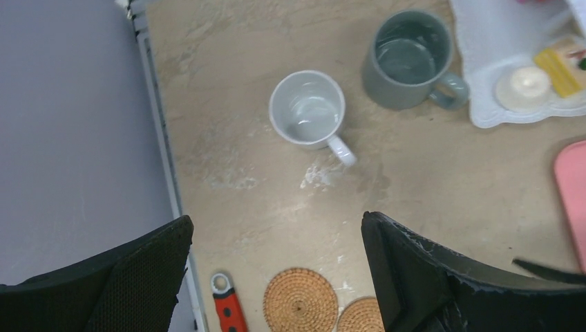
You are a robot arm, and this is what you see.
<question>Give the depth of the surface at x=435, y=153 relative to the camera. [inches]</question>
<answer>15.8 inches</answer>
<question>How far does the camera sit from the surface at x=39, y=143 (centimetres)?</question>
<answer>31.0 centimetres</answer>
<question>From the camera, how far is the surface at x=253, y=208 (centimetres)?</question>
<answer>44.0 centimetres</answer>
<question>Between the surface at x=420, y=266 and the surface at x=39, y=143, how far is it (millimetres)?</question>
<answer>385 millimetres</answer>
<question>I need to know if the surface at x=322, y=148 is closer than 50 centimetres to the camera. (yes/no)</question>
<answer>Yes</answer>
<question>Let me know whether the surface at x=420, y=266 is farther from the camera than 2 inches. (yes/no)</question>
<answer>Yes</answer>
